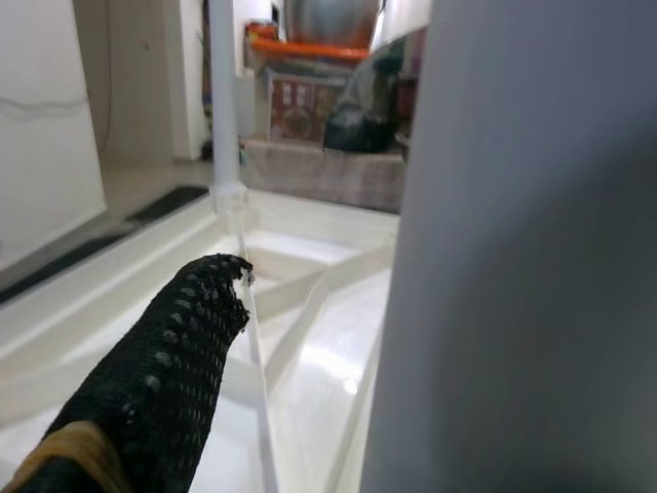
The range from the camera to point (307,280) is 17.3 inches.
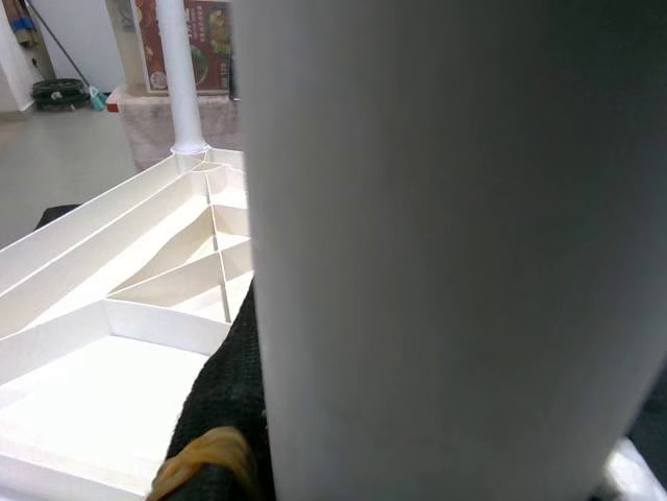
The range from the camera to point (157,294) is 12.4 inches.
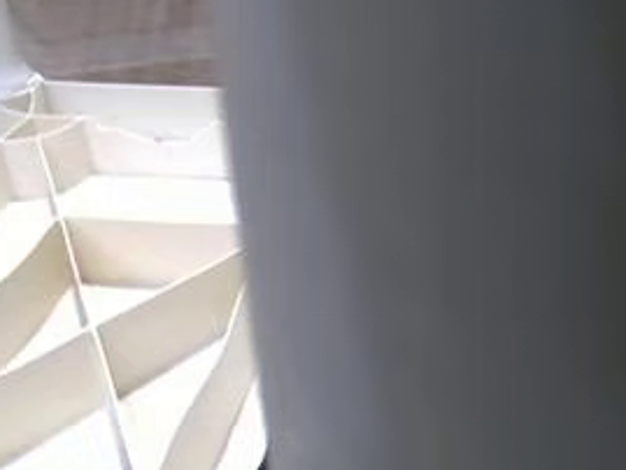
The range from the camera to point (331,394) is 2.5 inches.
